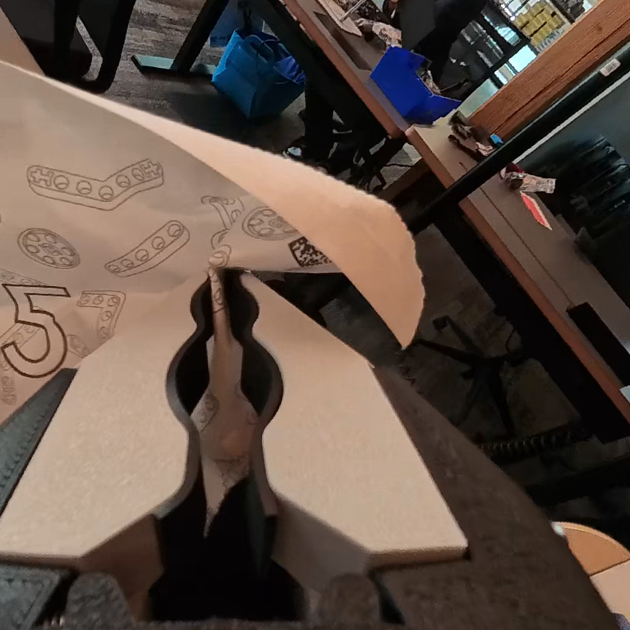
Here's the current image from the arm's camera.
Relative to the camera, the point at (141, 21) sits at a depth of 2.4m.
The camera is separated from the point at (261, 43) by 2.4m.
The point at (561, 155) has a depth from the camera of 3.4m.
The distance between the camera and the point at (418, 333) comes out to 2.6m.
